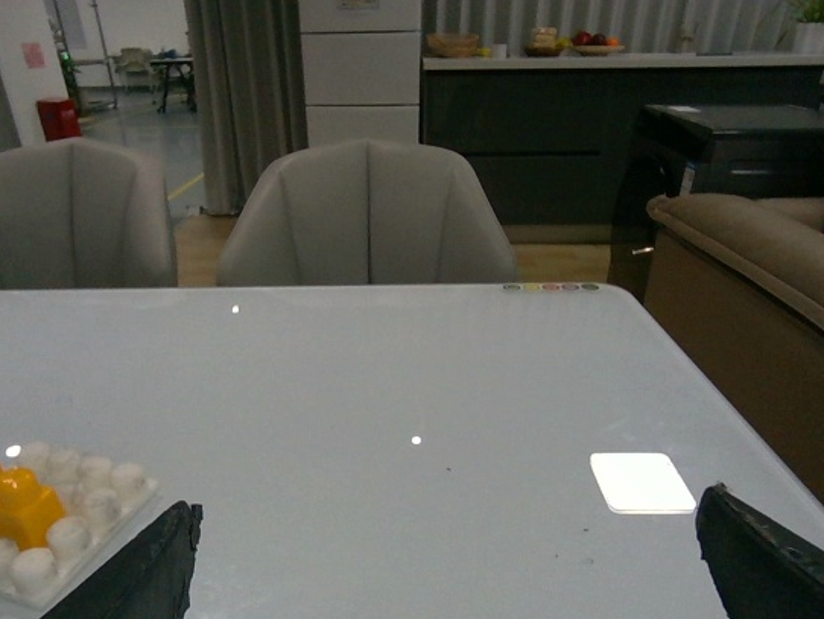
Distance the end effector must still advance to draw level with the small yellow-orange two-stud plastic brick? Approx. 22.2 cm.
Please say if the small yellow-orange two-stud plastic brick is on the left or right of the tool. Left.
